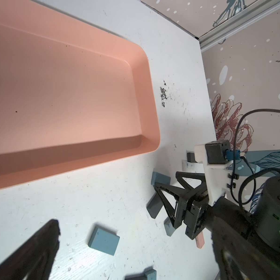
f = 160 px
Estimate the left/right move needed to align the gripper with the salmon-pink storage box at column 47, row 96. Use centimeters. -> 11.7cm left.
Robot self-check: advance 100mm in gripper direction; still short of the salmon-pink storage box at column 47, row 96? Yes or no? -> yes
